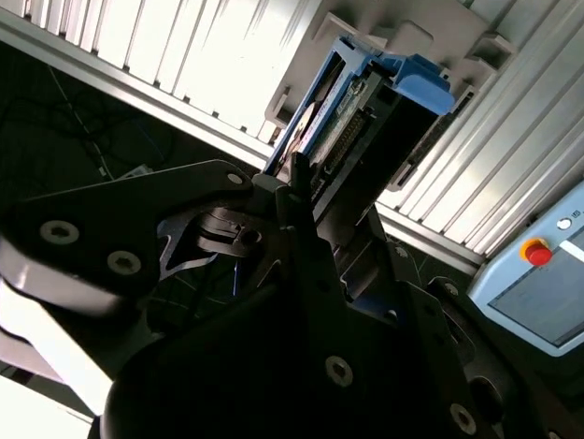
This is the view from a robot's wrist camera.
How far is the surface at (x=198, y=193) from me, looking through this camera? The camera is separated from the surface at (x=198, y=193) by 9.9 centimeters.
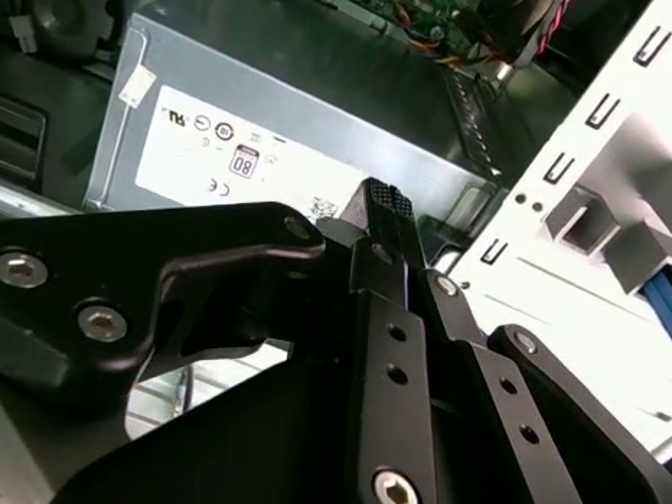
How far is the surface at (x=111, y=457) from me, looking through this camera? The camera is separated from the surface at (x=111, y=457) by 6.3 centimeters.
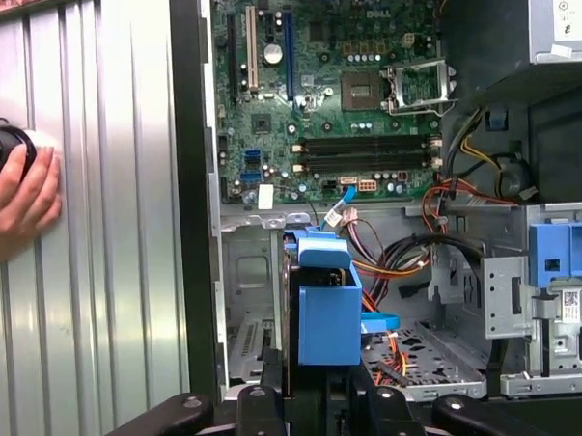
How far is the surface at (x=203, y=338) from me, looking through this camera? The camera is separated from the surface at (x=203, y=338) by 26.2 centimeters.
